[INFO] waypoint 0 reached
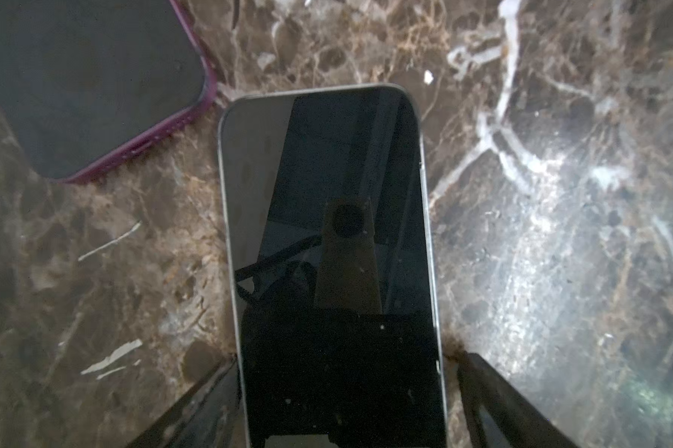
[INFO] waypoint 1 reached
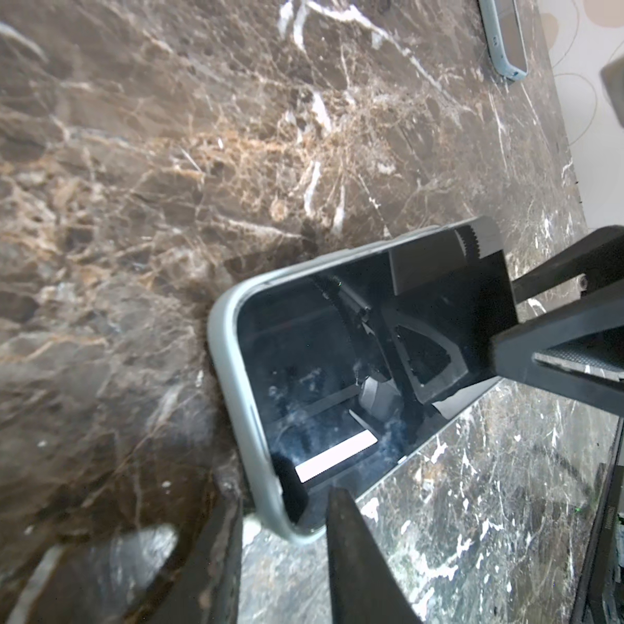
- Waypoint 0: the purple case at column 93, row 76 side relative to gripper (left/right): left
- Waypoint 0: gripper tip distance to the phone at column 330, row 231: 0.049 meters
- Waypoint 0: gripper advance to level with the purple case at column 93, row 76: 0.039 meters
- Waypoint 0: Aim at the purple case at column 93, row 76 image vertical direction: up
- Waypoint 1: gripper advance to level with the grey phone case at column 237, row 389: 0.015 meters
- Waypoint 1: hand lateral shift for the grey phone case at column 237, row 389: left: 0.011 meters
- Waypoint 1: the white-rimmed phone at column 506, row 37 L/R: right
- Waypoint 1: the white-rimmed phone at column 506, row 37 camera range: 0.309 meters
